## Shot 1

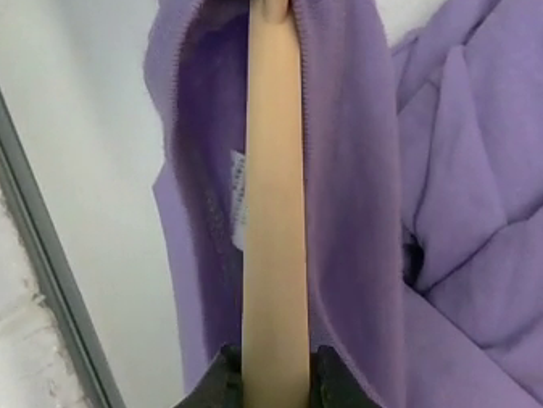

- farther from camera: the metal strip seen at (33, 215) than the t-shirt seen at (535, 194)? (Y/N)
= Y.
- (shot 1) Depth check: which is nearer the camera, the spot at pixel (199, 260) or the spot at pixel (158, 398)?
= spot at pixel (199, 260)
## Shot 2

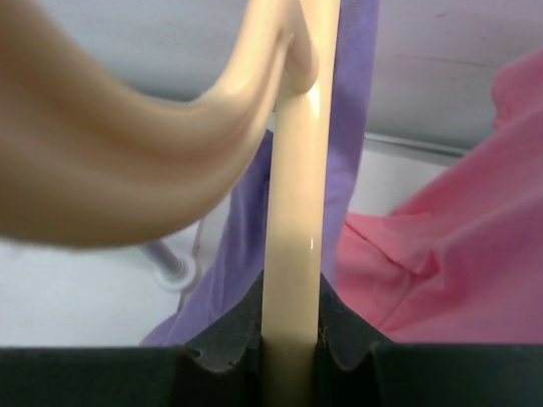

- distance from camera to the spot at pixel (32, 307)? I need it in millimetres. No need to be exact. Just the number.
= 539
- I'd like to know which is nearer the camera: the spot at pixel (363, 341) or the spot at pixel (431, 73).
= spot at pixel (363, 341)
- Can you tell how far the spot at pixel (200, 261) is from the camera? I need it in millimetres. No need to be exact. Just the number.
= 561
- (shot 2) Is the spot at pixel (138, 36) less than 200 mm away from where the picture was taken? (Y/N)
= N.
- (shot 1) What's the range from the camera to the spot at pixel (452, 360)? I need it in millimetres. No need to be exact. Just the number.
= 267
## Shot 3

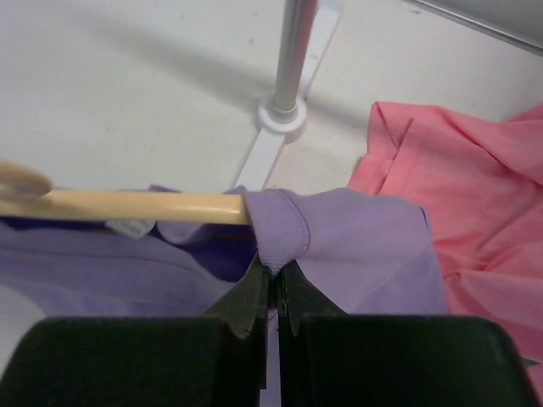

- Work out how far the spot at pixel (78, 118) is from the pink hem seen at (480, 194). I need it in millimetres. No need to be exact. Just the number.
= 479
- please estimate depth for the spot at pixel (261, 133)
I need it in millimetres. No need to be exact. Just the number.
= 388
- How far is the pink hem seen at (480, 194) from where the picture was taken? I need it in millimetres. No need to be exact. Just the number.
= 387
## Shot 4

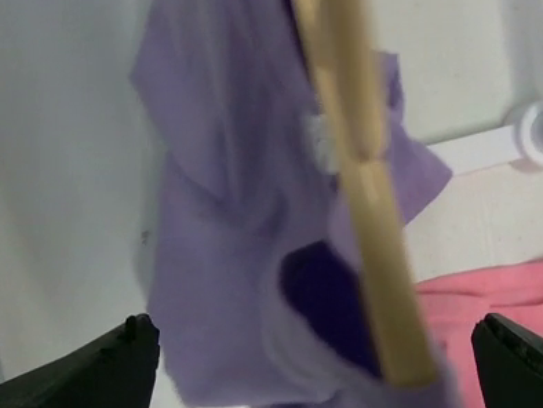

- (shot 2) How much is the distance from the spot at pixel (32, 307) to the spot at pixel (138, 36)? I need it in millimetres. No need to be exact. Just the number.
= 401
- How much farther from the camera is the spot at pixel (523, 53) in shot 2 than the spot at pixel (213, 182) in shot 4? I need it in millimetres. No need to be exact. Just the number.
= 149
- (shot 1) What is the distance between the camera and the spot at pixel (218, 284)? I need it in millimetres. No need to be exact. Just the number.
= 169
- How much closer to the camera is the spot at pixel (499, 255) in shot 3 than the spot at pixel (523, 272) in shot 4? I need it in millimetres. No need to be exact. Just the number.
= 101
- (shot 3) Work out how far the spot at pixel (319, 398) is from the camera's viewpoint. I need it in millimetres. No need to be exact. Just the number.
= 31
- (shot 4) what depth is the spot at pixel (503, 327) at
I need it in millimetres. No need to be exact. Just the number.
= 121
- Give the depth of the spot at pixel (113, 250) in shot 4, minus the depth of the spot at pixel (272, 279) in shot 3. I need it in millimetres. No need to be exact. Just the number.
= 288
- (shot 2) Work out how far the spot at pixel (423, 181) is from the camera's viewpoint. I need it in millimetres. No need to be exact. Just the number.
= 606
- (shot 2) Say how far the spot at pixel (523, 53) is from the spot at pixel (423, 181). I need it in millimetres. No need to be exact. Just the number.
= 214
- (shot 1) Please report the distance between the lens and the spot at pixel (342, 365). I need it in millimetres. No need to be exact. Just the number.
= 127
